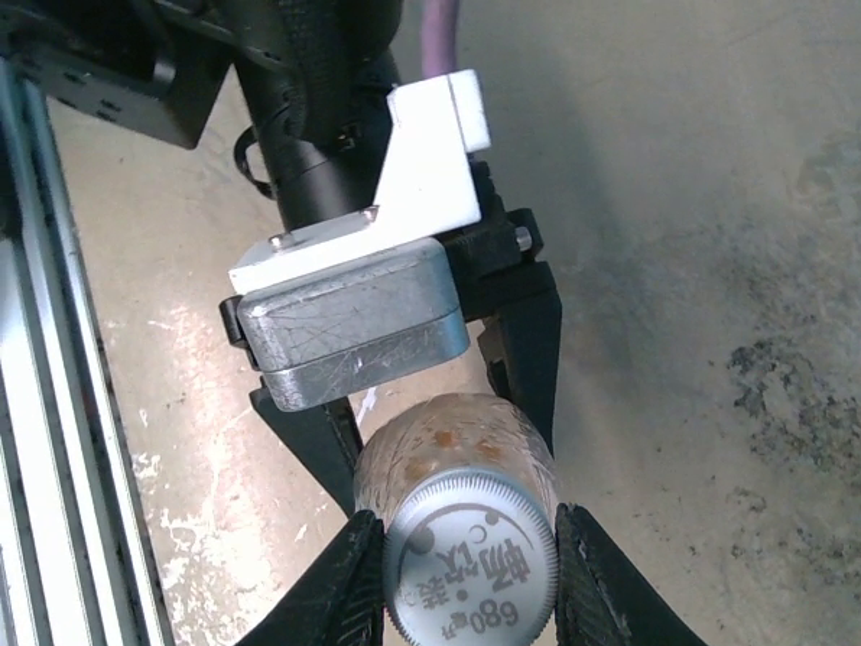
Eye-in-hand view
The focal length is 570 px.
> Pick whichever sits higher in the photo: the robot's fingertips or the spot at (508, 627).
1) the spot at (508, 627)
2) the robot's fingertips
2
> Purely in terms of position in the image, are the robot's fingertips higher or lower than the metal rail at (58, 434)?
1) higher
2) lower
2
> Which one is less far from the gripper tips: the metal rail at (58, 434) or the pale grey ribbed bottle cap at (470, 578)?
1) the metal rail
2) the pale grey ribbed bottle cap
2
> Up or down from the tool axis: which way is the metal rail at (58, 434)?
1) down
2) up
1
